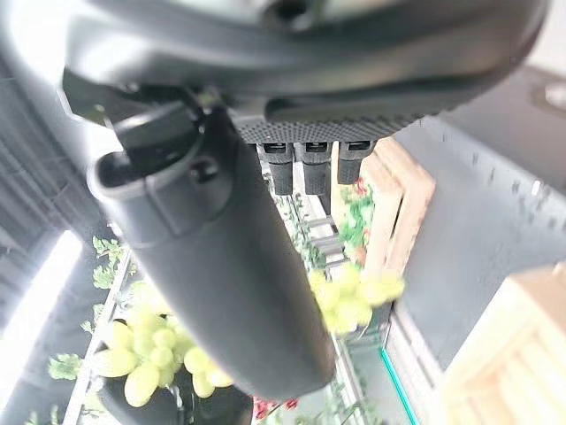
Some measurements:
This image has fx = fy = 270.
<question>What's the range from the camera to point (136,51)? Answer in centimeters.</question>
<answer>4.3 cm.</answer>
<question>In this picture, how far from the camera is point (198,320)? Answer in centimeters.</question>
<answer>6.6 cm.</answer>
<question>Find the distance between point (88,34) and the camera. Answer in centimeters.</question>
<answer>4.1 cm.</answer>
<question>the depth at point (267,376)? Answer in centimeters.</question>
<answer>7.9 cm.</answer>
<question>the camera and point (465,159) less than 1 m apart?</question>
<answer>Yes.</answer>
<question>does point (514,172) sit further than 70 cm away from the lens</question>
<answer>No.</answer>
